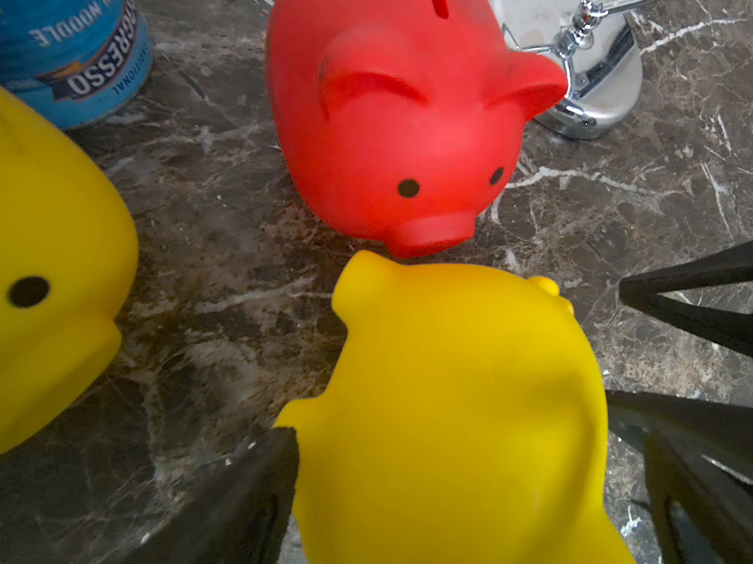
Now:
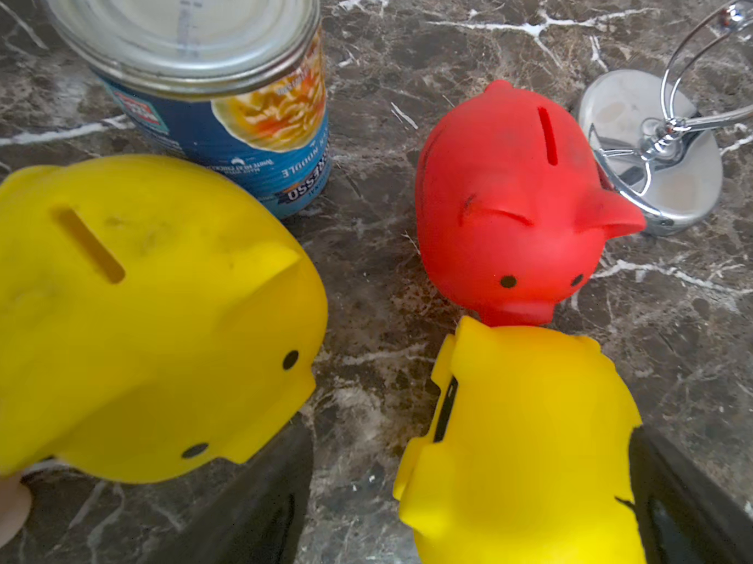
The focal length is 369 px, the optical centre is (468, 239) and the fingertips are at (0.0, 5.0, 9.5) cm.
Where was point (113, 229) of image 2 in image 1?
out of view
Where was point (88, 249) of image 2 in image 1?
out of view
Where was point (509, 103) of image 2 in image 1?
out of view
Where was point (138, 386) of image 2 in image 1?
out of view
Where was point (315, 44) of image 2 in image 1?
out of view
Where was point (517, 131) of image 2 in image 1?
out of view
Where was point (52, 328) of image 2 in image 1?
out of view
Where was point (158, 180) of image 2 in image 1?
out of view
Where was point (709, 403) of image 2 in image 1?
[638, 305]
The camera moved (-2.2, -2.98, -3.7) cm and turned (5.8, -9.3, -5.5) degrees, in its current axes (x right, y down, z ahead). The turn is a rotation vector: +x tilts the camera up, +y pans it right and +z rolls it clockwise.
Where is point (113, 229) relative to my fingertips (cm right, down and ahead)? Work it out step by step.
Same point in image 1: out of view, so can't triangulate
Depth by eye ≈ 11.1 cm
Right of the camera = (x − centre x) × depth ÷ focal length = (113 − 468) × 11.1 ÷ 369 = -10.7 cm
Down from the camera = (y − centre y) × depth ÷ focal length = (229 − 239) × 11.1 ÷ 369 = -0.3 cm
Offset = (right, down, depth) − fingertips = (-10.7, -0.3, 11.1) − (0.0, 5.0, 9.5) = (-10.7, -5.3, 1.6) cm
If I closed now, would that point be between the fingertips? no
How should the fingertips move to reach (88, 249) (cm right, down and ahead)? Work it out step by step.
Same point in image 1: out of view, so can't triangulate
Depth by eye ≈ 10.7 cm
Right of the camera = (x − centre x) × depth ÷ focal length = (88 − 468) × 10.7 ÷ 369 = -11.0 cm
Down from the camera = (y − centre y) × depth ÷ focal length = (249 − 239) × 10.7 ÷ 369 = 0.3 cm
Offset = (right, down, depth) − fingertips = (-11.0, 0.3, 10.7) − (0.0, 5.0, 9.5) = (-11.0, -4.7, 1.2) cm
If I closed now, would that point be between the fingertips? no
